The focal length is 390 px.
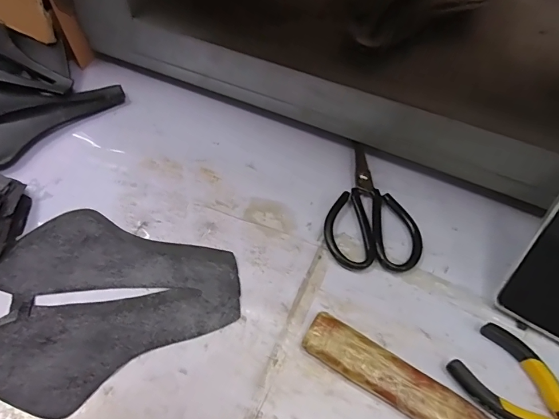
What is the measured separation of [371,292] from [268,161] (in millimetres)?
196

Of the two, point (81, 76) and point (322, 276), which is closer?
point (322, 276)

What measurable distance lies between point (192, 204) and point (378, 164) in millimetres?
234

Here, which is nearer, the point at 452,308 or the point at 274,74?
the point at 452,308

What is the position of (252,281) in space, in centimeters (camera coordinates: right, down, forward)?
(-2.9, 7.3, 39.6)

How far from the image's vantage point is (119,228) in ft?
1.347

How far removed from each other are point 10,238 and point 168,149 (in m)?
0.207

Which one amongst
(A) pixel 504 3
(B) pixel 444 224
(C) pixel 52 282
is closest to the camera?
(C) pixel 52 282

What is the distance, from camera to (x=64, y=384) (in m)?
0.315

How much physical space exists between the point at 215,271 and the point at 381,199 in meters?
0.205

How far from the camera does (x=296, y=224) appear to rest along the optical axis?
1.450ft

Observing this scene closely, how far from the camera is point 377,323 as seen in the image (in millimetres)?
389

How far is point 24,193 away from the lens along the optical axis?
408mm

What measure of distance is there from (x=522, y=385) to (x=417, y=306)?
10.2 cm

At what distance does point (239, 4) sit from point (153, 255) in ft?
1.159

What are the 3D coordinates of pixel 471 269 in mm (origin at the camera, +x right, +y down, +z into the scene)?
(195, 63, 436)

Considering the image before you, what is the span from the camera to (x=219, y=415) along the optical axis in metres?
0.324

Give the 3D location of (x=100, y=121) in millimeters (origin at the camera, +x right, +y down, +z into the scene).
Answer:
(-240, -119, 496)

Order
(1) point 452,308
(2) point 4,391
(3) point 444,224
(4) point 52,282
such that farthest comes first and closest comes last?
(3) point 444,224
(1) point 452,308
(4) point 52,282
(2) point 4,391

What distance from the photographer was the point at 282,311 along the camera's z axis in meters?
0.382

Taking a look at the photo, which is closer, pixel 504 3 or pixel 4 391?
pixel 4 391

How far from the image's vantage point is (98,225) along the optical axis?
1.338ft

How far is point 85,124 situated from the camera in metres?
0.490
